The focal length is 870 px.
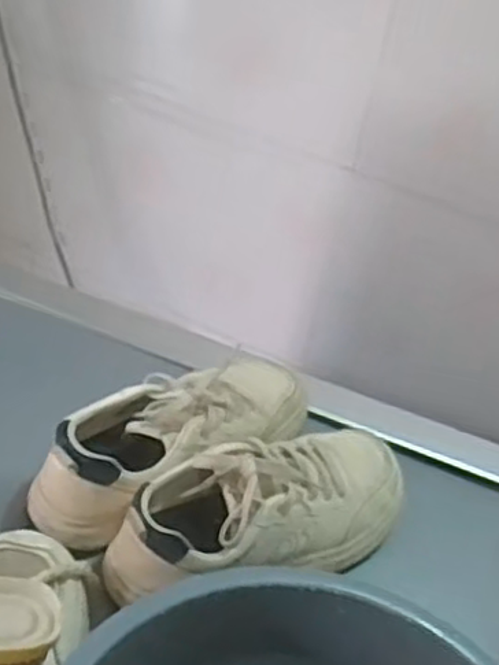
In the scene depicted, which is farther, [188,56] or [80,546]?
[188,56]

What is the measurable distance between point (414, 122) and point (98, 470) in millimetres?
579

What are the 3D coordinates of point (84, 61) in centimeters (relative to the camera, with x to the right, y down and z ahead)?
(-20.0, -32.0, 107.9)

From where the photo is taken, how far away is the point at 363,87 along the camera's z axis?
3.185ft

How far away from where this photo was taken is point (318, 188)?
3.493 feet

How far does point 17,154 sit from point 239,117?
0.305 m

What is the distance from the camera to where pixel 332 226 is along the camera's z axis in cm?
109.1

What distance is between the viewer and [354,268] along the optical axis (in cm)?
111.3

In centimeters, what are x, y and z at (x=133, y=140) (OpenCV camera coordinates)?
(-14.4, -23.0, 109.7)

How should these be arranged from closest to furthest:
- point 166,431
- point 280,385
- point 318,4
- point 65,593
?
point 65,593, point 166,431, point 280,385, point 318,4

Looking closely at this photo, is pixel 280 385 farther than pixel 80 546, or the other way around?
pixel 280 385

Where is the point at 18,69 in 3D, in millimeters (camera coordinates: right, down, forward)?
(-282, -315, 1086)

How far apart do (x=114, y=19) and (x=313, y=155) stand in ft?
0.903

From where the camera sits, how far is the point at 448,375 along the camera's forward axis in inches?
44.96

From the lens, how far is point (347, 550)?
0.657m

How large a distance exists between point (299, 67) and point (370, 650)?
0.634 meters

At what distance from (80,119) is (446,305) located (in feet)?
1.647

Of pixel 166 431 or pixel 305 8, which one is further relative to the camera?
pixel 305 8

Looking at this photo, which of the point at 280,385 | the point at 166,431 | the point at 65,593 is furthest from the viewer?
the point at 280,385

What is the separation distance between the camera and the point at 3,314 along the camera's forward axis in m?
0.829

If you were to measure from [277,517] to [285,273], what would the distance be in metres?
0.575

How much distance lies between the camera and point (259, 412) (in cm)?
68.7

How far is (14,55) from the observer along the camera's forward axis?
3.535ft
